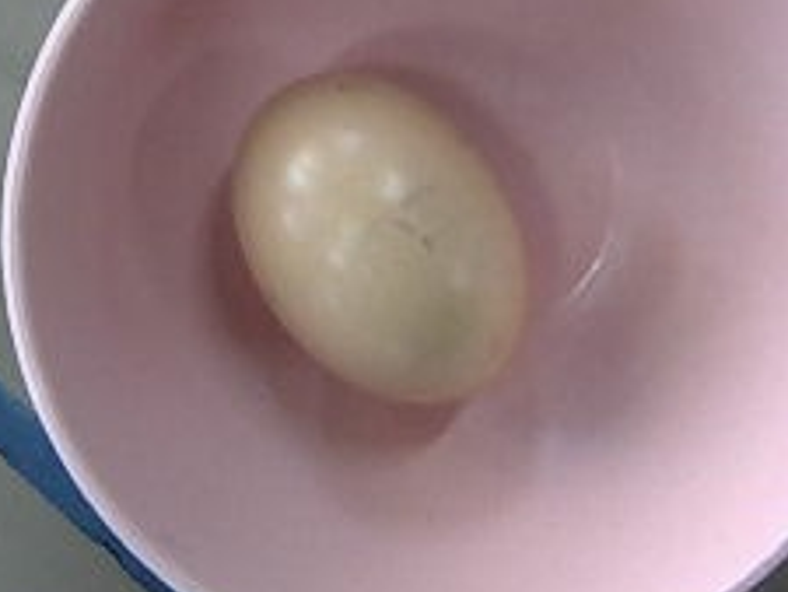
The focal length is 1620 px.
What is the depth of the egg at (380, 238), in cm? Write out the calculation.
Actual size: about 5.8 cm
Endpoints: (258, 116), (505, 364)
Apparent size = sqrt((505 - 258)^2 + (364 - 116)^2) = 350 px
Depth = focal length * actual size / apparent size = 1620 * 5.8 / 350 = 26.8 cm
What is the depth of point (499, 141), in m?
0.288
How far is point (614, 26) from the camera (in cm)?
27.5
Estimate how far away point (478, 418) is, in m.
0.286
